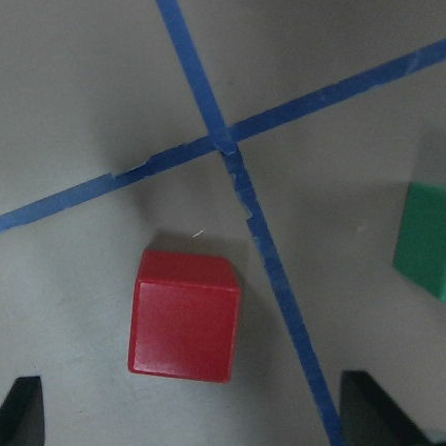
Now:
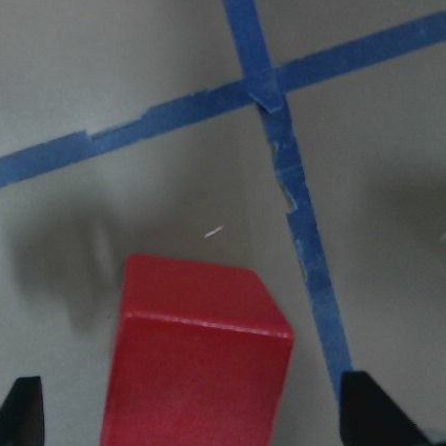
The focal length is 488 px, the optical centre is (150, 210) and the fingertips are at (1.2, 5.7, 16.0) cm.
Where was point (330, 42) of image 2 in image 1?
[263, 108]
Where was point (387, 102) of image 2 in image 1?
[305, 144]
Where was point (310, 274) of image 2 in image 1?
[266, 259]
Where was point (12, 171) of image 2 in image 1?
[66, 201]
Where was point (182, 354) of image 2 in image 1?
[174, 305]
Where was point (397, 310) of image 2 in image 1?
[331, 283]
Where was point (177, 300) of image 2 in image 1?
[170, 274]
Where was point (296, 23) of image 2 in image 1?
[239, 98]
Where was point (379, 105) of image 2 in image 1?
[299, 146]
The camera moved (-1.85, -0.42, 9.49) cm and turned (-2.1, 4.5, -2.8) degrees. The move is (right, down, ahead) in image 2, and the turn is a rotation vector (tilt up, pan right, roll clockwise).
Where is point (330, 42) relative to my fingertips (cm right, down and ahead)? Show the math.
In image 1: (263, 108)
Lens distortion: small
With the camera's turn undone = (263, 108) rotated by (2.1, -4.5, 2.8) degrees = (229, 96)
Disparity in x = 229 - 330 = -101 px
Pixels from centre = 229 - 150 = 79 px
Depth = (focal length * move right - pixels from centre * move ahead) / disparity = (488 * (-1.85) - 79 * 9.49) / (-101) = (-902.8 - 749.71) / (-101) = -1652.51 / (-101) = 16.4 cm
Right of the camera = (x - centre x) * depth / focal length = (330 - 150) * 16.4 / 488 = 6.0 cm
Down from the camera = (y - centre y) * depth / focal length = (42 - 210) * 16.4 / 488 = -5.6 cm
From the fingertips = (right, down, depth) - fingertips = (6.0, -5.6, 16.4) - (1.2, 5.7, 16.0) = (4.8, -11.3, 0.4) cm
Would the fingertips close on that exact spot? no
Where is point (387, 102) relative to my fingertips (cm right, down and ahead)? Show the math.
In image 1: (305, 144)
Lens distortion: small
With the camera's turn undone = (305, 144) rotated by (2.1, -4.5, 2.8) degrees = (268, 134)
Disparity in x = 268 - 387 = -119 px
Pixels from centre = 268 - 150 = 118 px
Depth = (focal length * move right - pixels from centre * move ahead) / disparity = (488 * (-1.85) - 118 * 9.49) / (-119) = (-902.8 - 1119.82) / (-119) = -2022.62 / (-119) = 17.0 cm
Right of the camera = (x - centre x) * depth / focal length = (387 - 150) * 17.0 / 488 = 8.3 cm
Down from the camera = (y - centre y) * depth / focal length = (102 - 210) * 17.0 / 488 = -3.8 cm
From the fingertips = (right, down, depth) - fingertips = (8.3, -3.8, 17.0) - (1.2, 5.7, 16.0) = (7.1, -9.5, 1.0) cm
Would the fingertips close on that exact spot? no
